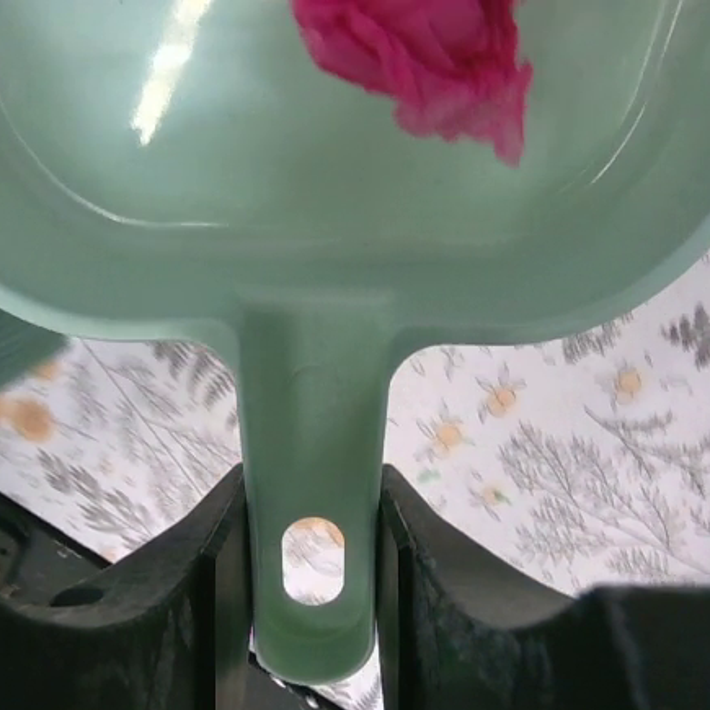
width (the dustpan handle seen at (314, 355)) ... 1 in.
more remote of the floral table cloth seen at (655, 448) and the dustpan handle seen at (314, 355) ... The floral table cloth.
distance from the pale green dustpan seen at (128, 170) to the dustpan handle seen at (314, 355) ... 2 in.
